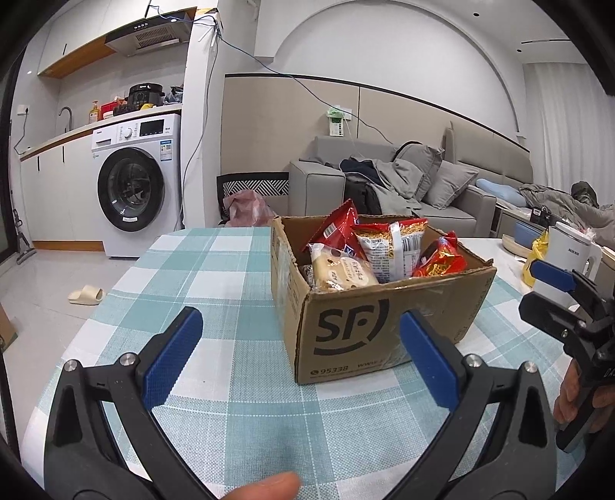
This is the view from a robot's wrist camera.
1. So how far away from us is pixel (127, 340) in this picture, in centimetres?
23.7 centimetres.
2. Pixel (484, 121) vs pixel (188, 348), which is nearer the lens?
Pixel (188, 348).
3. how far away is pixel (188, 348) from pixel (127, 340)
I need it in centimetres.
25.2 centimetres.
